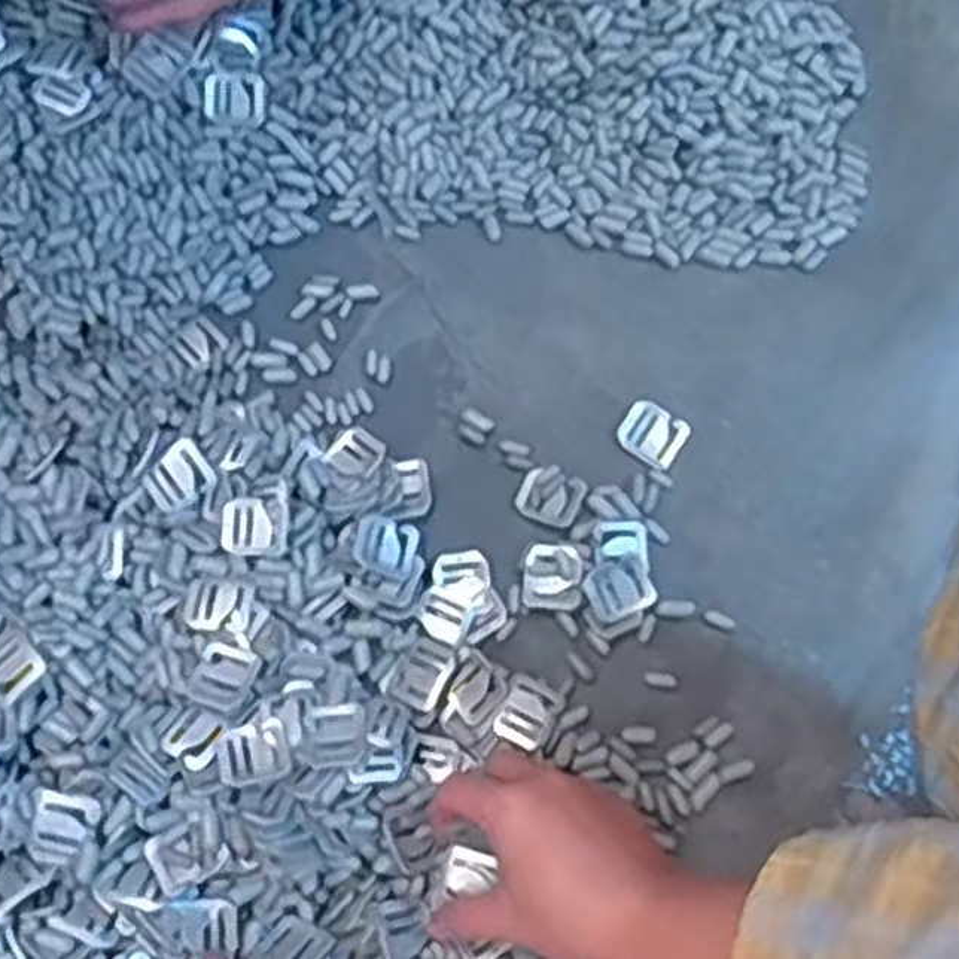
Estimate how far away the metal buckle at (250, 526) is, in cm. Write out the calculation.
Edges: (247, 497), (247, 556)
Actual size ≈ 3.2 cm
Size in pixels = 556 - 497 = 59 px
Focal length ≈ 1140 px
Distance from the camera = focal length · actual size / size in pixels = 1140 · 3.2 / 59 = 61.8 cm
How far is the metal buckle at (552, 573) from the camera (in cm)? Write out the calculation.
Edges: (552, 544), (552, 611)
Actual size ≈ 3.6 cm
Size in pixels = 611 - 544 = 67 px
Distance from the camera = focal length · actual size / size in pixels = 1140 · 3.6 / 67 = 61.3 cm
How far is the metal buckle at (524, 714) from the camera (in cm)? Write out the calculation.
Edges: (541, 683), (511, 745)
Actual size ≈ 3.6 cm
Size in pixels = √((541 - 511)² + (745 - 683)²) = 69 px
Distance from the camera = focal length · actual size / size in pixels = 1140 · 3.6 / 69 = 59.5 cm
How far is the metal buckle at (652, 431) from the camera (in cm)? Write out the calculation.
Edges: (623, 416), (680, 451)
Actual size ≈ 3.8 cm
Size in pixels = √((680 - 623)² + (451 - 416)²) = 67 px
Distance from the camera = focal length · actual size / size in pixels = 1140 · 3.8 / 67 = 64.7 cm
